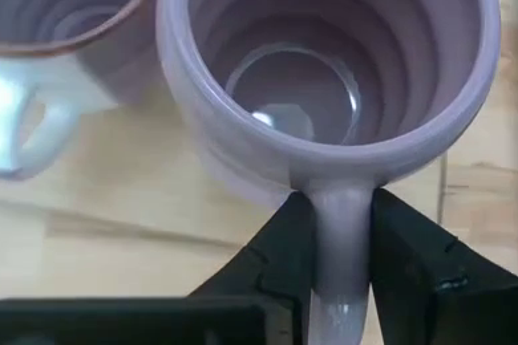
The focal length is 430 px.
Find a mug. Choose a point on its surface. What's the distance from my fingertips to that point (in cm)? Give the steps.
Where the fingertips would meet: at (331, 206), depth ≈ 10.9 cm
Mug: at (331, 12), depth ≈ 15.6 cm
Forward = object depth - fingertip depth = 15.6 - 10.9 = 4.7 cm
Right of the fingertips ≈ 0.5 cm
Down from the fingertips ≈ -6.2 cm
Total distance = √(forward² + right² + down²) = √(4.7² + 0.5² + (-6.2)²) = 7.8 cm
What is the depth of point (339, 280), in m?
0.094
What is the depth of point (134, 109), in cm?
22.5
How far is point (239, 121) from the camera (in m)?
0.092
